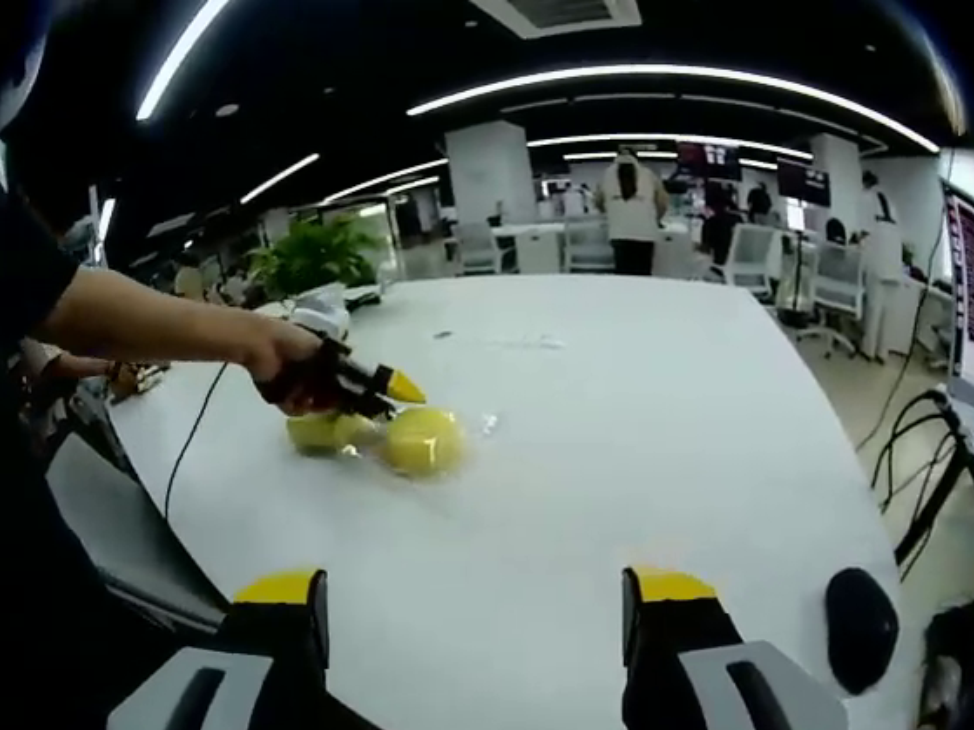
[INFO] more distant: the round yellow silicone block at 422,445 or the potted plant at 317,253: The potted plant
[INFO] dist the potted plant at 317,253 to the round yellow silicone block at 422,445: 745 mm
[INFO] the round yellow silicone block at 422,445 physical width: 81 mm
